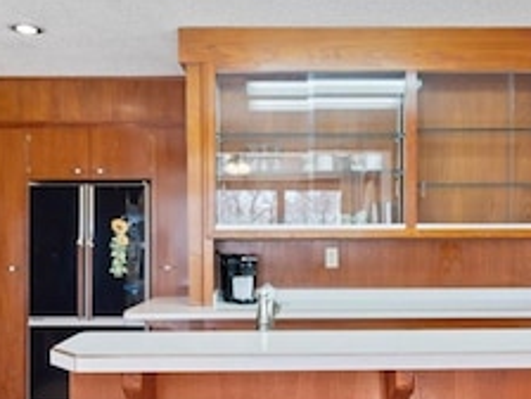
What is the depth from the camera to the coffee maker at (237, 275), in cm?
427.7
